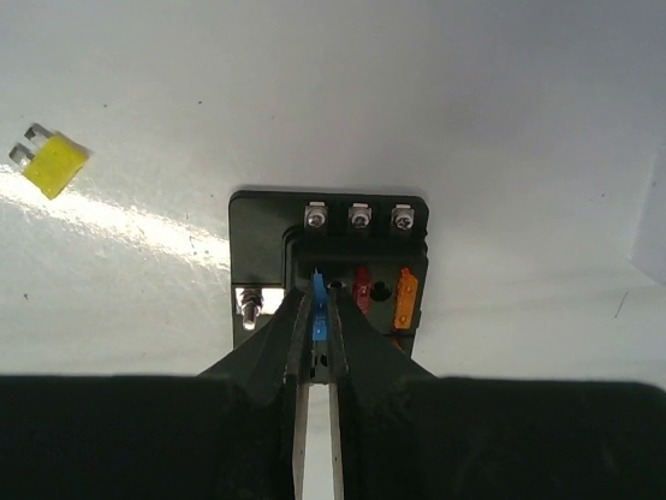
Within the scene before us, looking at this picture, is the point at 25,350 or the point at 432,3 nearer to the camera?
the point at 432,3

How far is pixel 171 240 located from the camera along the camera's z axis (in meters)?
0.17

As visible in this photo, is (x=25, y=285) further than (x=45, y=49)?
Yes

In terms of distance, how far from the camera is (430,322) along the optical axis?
0.644 ft

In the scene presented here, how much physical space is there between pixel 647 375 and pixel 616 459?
234mm

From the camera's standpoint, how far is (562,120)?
0.16 metres

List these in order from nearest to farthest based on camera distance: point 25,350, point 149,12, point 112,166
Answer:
point 149,12, point 112,166, point 25,350

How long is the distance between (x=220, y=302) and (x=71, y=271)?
56 millimetres

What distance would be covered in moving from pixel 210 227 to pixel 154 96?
4.8 cm

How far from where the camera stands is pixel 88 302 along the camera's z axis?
0.591 ft

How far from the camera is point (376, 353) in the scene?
9.0 cm

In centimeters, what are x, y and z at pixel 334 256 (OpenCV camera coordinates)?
(0.1, 0.2, 15.6)

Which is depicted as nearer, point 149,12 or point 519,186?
point 149,12

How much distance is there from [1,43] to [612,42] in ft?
0.61

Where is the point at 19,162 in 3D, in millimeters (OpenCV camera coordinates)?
(-103, -29, 152)

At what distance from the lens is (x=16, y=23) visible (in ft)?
0.44

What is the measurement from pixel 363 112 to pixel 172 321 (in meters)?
0.11

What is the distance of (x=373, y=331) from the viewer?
10.3 cm

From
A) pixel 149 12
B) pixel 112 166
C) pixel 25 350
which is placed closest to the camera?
pixel 149 12

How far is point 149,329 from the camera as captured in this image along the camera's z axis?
188mm

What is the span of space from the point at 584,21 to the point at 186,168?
135mm

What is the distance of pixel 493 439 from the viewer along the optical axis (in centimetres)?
3.1

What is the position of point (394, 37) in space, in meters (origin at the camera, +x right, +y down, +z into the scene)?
(0.019, -0.065, 0.142)
